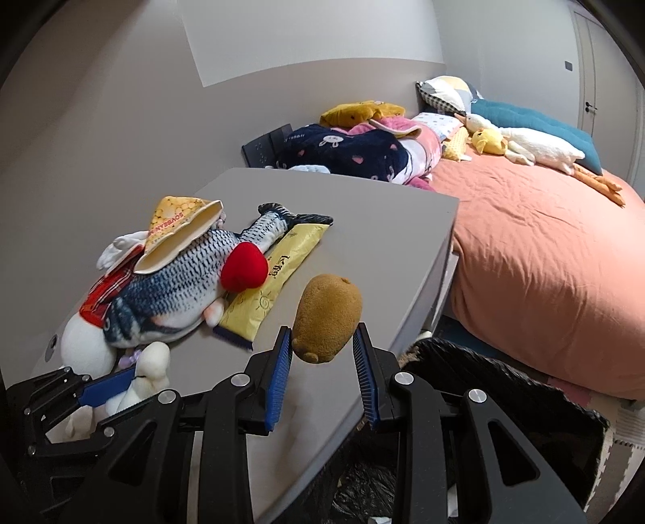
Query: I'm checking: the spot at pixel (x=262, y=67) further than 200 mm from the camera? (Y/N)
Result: Y
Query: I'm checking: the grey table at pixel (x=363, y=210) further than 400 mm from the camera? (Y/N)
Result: N
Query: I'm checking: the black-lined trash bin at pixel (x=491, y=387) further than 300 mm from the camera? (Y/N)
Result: N
